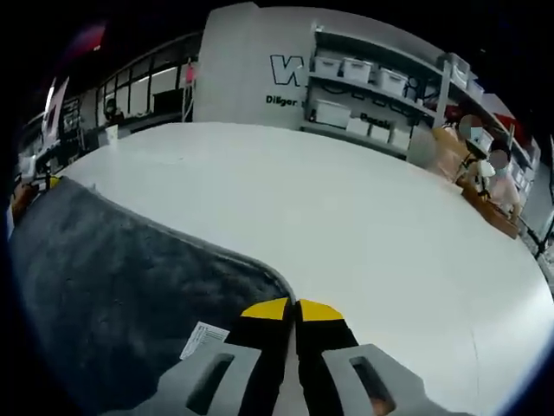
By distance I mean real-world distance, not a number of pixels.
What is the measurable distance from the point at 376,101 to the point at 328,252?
2567 millimetres

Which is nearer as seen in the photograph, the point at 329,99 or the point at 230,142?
the point at 230,142

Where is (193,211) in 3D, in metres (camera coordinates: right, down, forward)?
(-0.108, -0.006, 0.193)

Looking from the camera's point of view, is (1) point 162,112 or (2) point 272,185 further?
(1) point 162,112

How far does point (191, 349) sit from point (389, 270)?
0.181 m

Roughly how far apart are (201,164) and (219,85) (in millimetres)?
2624

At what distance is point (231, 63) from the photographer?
72.88 inches

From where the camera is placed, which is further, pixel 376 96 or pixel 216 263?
pixel 376 96

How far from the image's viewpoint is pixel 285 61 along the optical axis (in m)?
1.818

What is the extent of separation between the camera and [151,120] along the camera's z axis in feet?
5.439

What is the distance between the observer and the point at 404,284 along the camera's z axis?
0.143 m

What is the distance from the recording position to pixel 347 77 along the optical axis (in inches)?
53.55

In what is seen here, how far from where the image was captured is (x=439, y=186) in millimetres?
512

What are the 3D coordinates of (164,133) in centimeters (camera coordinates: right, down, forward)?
(-53.4, -36.1, 60.4)

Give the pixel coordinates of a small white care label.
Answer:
[201, 340]

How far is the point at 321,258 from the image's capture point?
0.163 meters

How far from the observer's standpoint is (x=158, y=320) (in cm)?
8.4

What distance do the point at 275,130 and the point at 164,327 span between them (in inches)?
30.91

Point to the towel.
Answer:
(130, 286)
